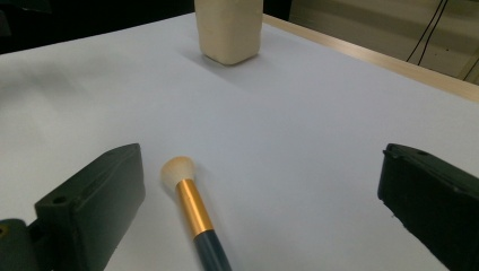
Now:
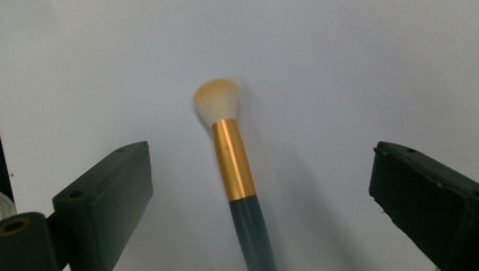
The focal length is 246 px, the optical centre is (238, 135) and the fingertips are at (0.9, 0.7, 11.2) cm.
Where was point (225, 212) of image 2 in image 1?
[189, 254]
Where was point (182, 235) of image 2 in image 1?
out of view
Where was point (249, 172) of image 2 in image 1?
[206, 213]
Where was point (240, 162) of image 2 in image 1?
[199, 206]
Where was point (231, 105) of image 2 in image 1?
[189, 170]
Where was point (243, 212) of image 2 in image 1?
[204, 244]
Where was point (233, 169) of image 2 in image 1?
[193, 212]
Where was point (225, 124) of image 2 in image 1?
[185, 183]
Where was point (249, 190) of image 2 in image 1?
[209, 226]
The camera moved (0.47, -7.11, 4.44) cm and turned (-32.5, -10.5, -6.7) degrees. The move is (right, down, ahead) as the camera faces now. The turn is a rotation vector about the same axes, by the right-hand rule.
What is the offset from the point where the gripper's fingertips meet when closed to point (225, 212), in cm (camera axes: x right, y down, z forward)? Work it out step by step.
In image 1: (189, 254)
Lens distortion: small
With the camera's turn undone = (189, 254) rotated by (32.5, 10.5, 6.7) degrees = (234, 102)
Disparity in y = 102 - 212 = -110 px
Pixels from centre = 102 - 135 = -33 px
Depth = (focal length * move down - pixels from centre * move ahead) / disparity = (246 * (-7.11) - (-33) * 4.44) / (-110) = (-1749.06 - (-146.52)) / (-110) = -1602.54 / (-110) = 14.6 cm
Right of the camera = (x - centre x) * depth / focal length = (225 - 238) * 14.6 / 246 = -0.8 cm
Down from the camera = (y - centre y) * depth / focal length = (212 - 135) * 14.6 / 246 = 4.6 cm
From the fingertips = (right, down, depth) - fingertips = (-0.8, 4.6, 14.6) - (0.9, 0.7, 11.2) = (-1.7, 3.9, 3.4) cm
Between the fingers? no
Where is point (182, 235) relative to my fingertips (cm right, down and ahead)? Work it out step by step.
In image 1: out of view, so can't triangulate
Depth by eye ≈ 15.0 cm
Right of the camera = (x - centre x) * depth / focal length = (182 - 238) * 15.0 / 246 = -3.4 cm
Down from the camera = (y - centre y) * depth / focal length = (235 - 135) * 15.0 / 246 = 6.1 cm
From the fingertips = (right, down, depth) - fingertips = (-3.4, 6.1, 15.0) - (0.9, 0.7, 11.2) = (-4.3, 5.4, 3.8) cm
Between the fingers? no
